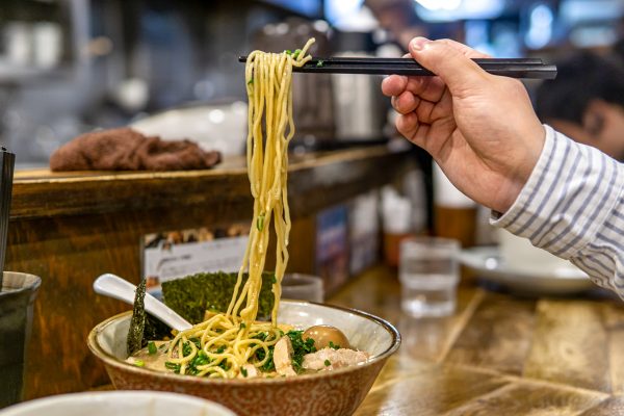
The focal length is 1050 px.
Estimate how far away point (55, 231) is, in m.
0.77
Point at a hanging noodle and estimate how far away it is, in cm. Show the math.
Pixel: (270, 207)
Edge pixels: (224, 375), (286, 51)
Size in pixels = sqrt((286 - 224)^2 + (375 - 51)^2) = 330 px
True size ≈ 22.8 cm
Depth = focal length * true size / size in pixels = 1050 * 22.8 / 330 = 72.5 cm
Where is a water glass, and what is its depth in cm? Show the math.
Pixel: (429, 276)
Edge pixels: (427, 315), (430, 237)
Size in pixels = sqrt((430 - 427)^2 + (315 - 237)^2) = 78 px
True size ≈ 8.8 cm
Depth = focal length * true size / size in pixels = 1050 * 8.8 / 78 = 118.5 cm
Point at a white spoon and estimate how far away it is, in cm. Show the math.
Pixel: (128, 297)
Edge pixels: (96, 279), (190, 327)
Size in pixels = sqrt((190 - 96)^2 + (327 - 279)^2) = 106 px
True size ≈ 7.3 cm
Depth = focal length * true size / size in pixels = 1050 * 7.3 / 106 = 72.3 cm
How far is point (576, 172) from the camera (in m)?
0.73
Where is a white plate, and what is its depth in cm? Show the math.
Pixel: (525, 277)
Edge pixels: (460, 259), (594, 286)
Size in pixels = sqrt((594 - 460)^2 + (286 - 259)^2) = 137 px
True size ≈ 15.7 cm
Depth = focal length * true size / size in pixels = 1050 * 15.7 / 137 = 120.3 cm
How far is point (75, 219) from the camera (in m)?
0.78
